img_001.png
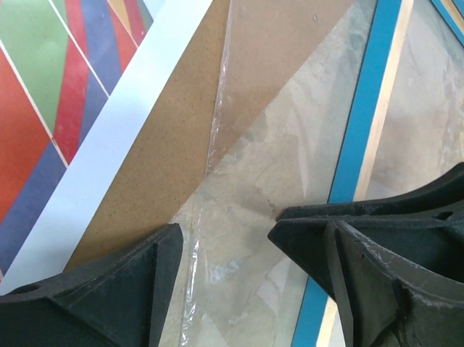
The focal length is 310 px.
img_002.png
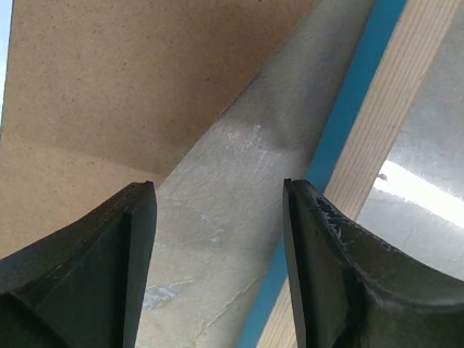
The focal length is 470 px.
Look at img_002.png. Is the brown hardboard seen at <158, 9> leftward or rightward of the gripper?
left
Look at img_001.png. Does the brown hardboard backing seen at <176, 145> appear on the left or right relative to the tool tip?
left
